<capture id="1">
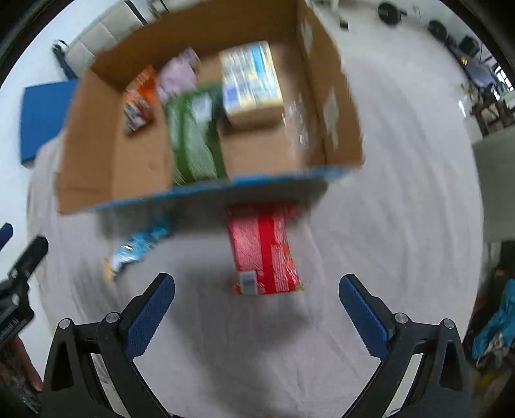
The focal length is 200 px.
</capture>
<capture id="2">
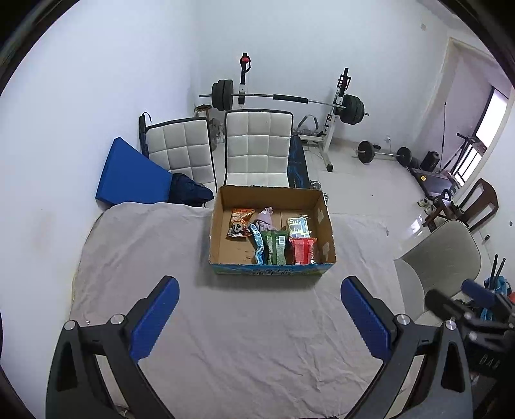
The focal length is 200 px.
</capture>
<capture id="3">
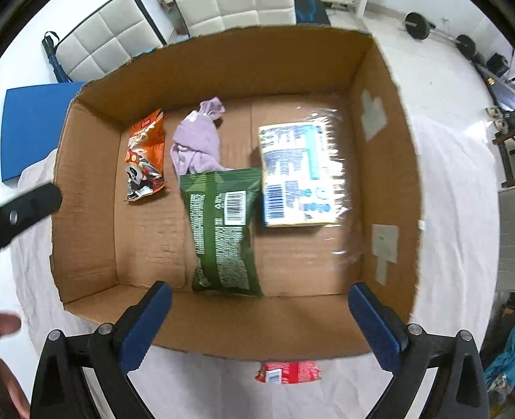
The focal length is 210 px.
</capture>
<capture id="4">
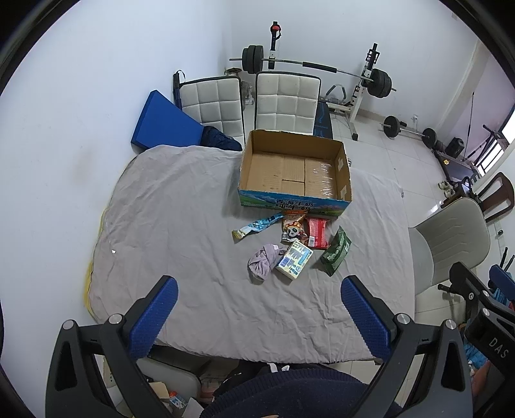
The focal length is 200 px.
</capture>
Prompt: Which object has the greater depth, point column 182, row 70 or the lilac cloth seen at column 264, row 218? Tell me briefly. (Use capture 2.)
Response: The farther one is point column 182, row 70.

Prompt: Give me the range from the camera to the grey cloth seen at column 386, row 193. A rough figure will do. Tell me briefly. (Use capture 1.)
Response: It's about 7 inches away.

